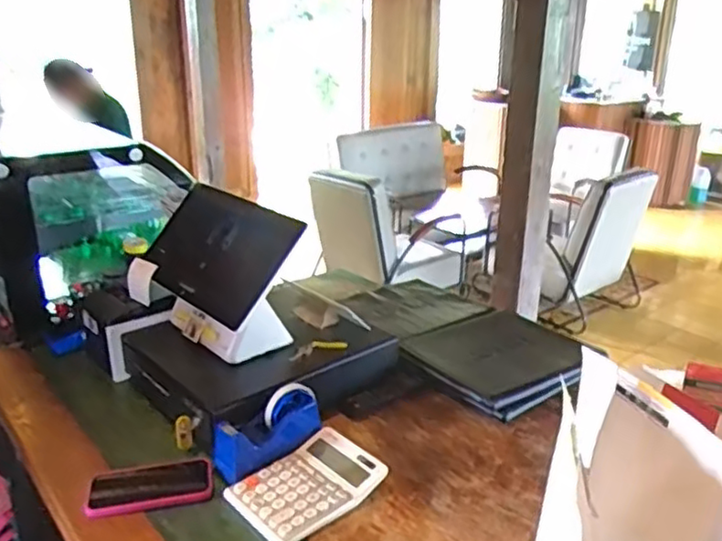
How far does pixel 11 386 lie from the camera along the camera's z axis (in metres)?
1.274

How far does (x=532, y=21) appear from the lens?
85.39 inches

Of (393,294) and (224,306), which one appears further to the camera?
(393,294)

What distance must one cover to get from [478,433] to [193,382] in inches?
18.91

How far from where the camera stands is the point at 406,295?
1.496 metres

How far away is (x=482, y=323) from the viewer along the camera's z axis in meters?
1.341

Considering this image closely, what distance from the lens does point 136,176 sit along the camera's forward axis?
244.3cm

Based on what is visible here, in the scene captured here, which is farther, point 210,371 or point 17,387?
point 17,387

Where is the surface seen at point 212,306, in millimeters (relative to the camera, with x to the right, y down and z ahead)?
(-235, 57, 1040)

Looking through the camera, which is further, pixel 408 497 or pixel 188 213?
pixel 188 213

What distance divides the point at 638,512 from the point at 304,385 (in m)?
0.516

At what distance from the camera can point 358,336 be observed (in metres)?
1.219

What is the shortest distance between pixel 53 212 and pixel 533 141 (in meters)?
1.541

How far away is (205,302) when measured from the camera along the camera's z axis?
105.5 centimetres

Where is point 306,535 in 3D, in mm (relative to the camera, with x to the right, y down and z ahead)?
(-69, 335, 830)

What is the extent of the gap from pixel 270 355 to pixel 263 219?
0.231 meters

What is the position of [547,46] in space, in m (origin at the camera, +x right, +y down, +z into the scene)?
(0.601, -0.722, 2.119)

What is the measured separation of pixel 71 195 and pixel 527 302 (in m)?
1.537

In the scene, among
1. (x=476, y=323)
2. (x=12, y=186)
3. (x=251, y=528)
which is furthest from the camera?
(x=12, y=186)

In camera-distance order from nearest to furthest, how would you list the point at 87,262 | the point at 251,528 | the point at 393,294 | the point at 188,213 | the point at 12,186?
the point at 251,528
the point at 188,213
the point at 393,294
the point at 12,186
the point at 87,262

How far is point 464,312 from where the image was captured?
1.411 metres

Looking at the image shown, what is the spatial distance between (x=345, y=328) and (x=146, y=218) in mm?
871

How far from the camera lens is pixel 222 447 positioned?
36.57 inches
